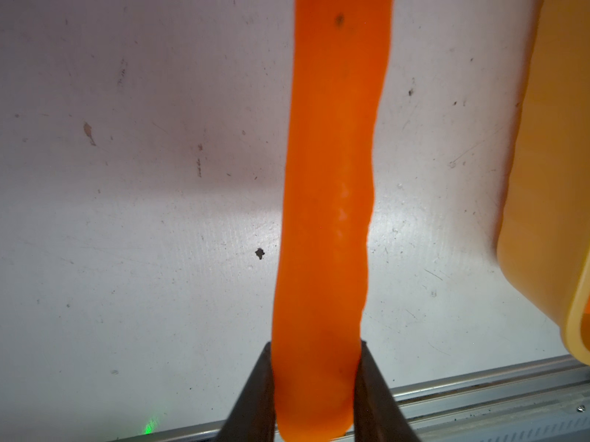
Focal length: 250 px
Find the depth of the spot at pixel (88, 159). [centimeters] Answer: 14.3 cm.
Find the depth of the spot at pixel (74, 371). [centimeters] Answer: 19.5 cm.
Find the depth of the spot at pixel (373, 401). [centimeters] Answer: 6.6 cm.
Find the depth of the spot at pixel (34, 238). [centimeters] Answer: 15.7 cm.
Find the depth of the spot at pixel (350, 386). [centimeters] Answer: 7.6 cm.
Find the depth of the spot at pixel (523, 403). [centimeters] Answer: 26.7 cm.
